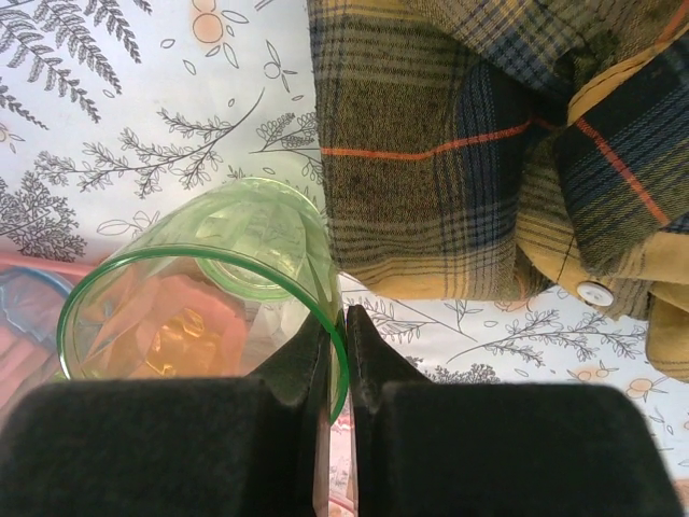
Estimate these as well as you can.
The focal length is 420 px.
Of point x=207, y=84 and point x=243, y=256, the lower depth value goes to point x=243, y=256.
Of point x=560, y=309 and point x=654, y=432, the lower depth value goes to point x=654, y=432.
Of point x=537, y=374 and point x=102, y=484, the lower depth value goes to point x=102, y=484.
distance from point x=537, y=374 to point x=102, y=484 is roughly 10 inches
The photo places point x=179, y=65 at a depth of 7 inches.
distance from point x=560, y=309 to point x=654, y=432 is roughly 8 inches
